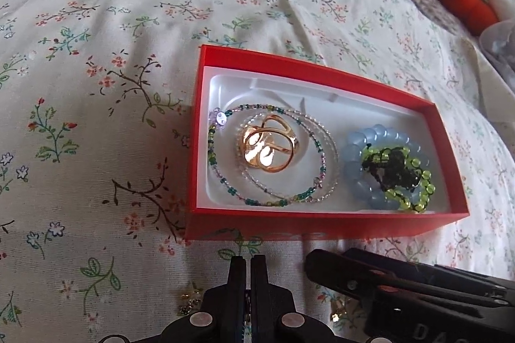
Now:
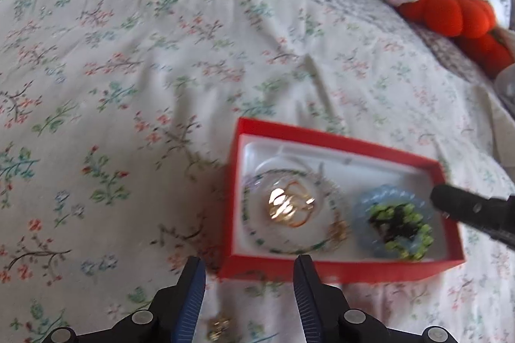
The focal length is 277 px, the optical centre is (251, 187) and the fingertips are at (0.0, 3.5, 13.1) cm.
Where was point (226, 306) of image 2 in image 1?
[197, 274]
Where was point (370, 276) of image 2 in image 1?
[362, 231]
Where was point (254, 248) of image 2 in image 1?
[225, 199]
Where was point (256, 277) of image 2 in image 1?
[230, 236]
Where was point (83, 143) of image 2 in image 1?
[29, 97]
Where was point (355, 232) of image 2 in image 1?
[347, 178]
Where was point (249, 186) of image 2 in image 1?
[216, 123]
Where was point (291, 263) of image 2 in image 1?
[270, 220]
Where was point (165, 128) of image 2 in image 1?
[120, 70]
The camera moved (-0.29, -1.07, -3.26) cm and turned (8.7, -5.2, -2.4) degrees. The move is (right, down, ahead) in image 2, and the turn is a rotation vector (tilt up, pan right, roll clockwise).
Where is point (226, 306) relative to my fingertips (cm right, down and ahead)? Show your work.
Same point in image 1: (197, 274)
Lens distortion: too large to triangulate
Estimated depth: about 17.0 cm
Right of the camera: about -1.6 cm
Down from the camera: about 7.9 cm
From the fingertips = (right, down, depth) - fingertips = (-1.6, 7.9, 17.0) - (0.0, 3.5, 13.1) = (-1.6, 4.4, 3.9) cm
Between the fingers? no
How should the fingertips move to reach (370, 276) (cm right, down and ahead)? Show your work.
Same point in image 1: (362, 231)
Lens distortion: too large to triangulate
Estimated depth: about 17.8 cm
Right of the camera: about 8.5 cm
Down from the camera: about 6.4 cm
From the fingertips = (right, down, depth) - fingertips = (8.5, 6.4, 17.8) - (0.0, 3.5, 13.1) = (8.5, 2.9, 4.7) cm
Between the fingers? no
